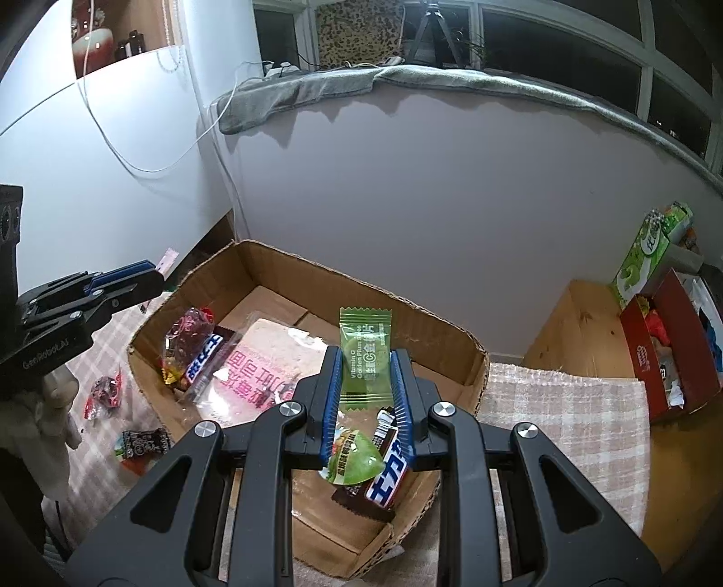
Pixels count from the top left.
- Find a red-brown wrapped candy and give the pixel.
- (190, 333)
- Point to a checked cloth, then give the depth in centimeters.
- (565, 407), 17.2 cm
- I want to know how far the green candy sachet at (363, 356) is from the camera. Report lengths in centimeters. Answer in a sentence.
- Relative to the camera, the green candy sachet at (363, 356) sits at a depth of 11.9 cm.
